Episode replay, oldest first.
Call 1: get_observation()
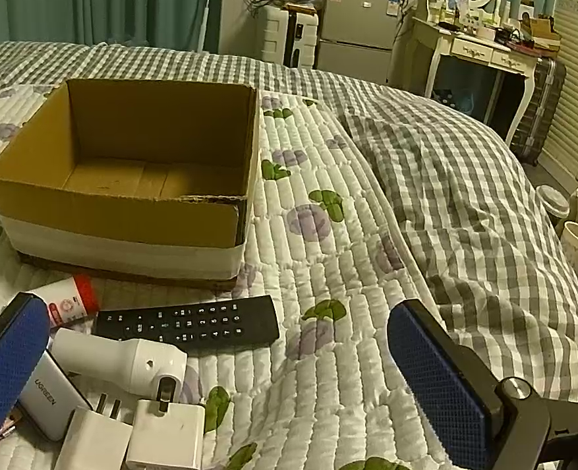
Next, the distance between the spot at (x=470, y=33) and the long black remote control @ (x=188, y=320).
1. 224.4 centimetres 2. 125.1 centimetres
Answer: 1
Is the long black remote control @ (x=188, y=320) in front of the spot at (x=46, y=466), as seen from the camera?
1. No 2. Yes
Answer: 1
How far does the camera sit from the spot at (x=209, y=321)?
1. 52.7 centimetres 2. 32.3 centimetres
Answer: 2
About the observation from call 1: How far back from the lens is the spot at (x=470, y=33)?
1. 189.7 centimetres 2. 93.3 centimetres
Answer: 1
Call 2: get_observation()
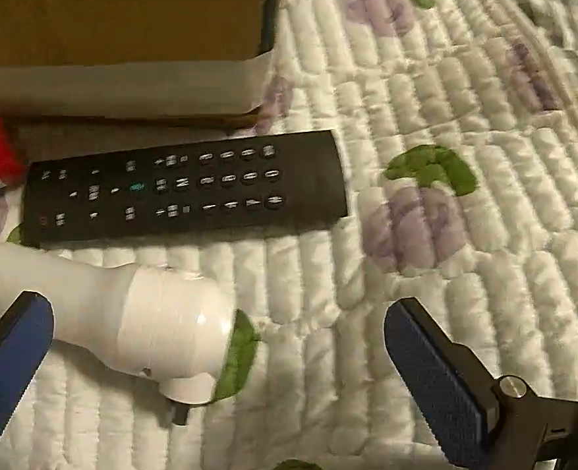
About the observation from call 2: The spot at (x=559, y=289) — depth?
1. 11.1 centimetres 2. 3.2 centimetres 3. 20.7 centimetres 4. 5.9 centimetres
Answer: 1
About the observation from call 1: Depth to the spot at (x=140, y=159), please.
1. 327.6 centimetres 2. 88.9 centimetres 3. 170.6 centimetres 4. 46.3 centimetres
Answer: 4
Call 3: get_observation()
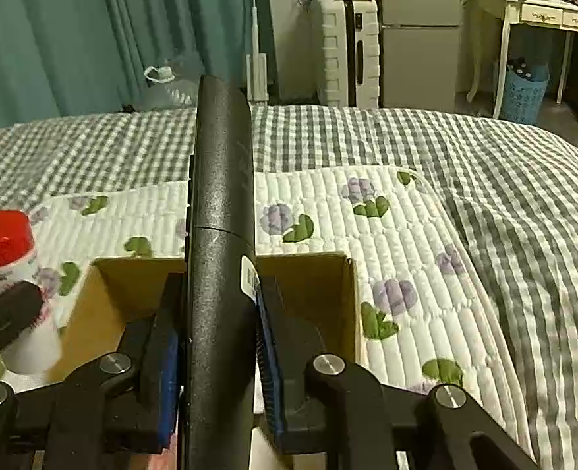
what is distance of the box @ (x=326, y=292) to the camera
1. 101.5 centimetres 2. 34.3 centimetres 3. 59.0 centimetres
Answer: 2
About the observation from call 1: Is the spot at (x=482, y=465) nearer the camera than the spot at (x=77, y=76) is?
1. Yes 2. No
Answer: 1
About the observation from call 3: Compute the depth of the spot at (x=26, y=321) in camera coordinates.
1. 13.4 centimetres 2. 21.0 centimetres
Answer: 1
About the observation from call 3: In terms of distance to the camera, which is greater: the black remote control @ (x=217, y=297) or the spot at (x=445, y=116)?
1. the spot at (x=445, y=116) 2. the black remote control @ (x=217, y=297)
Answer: 1
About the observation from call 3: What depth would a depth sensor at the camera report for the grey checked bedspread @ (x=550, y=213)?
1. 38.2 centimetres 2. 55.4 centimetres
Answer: 1
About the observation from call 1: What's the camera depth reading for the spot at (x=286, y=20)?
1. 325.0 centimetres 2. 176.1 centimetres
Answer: 2
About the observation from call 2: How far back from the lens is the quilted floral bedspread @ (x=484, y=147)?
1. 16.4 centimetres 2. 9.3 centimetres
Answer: 1
